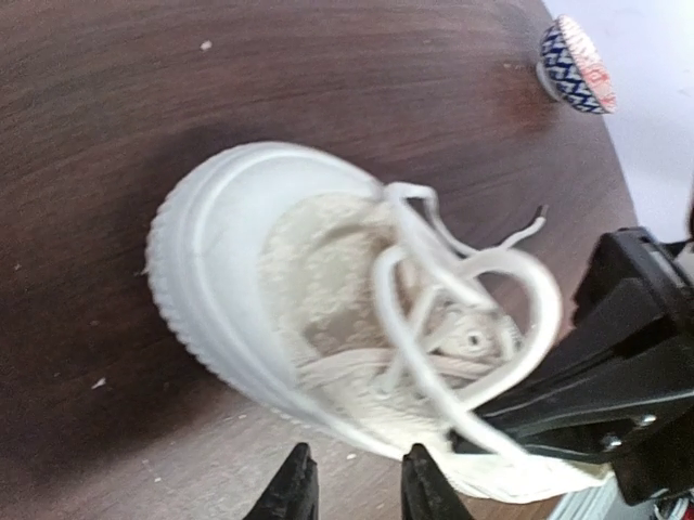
Between the spot at pixel [492, 291] and the spot at pixel [608, 101], the one that comes first in depth is the spot at pixel [492, 291].
Between the spot at pixel [188, 25] and the spot at pixel [108, 38], the one that comes first in depth is the spot at pixel [108, 38].
Between the spot at pixel [222, 161] and the spot at pixel [545, 206], the one that comes first in depth is the spot at pixel [222, 161].
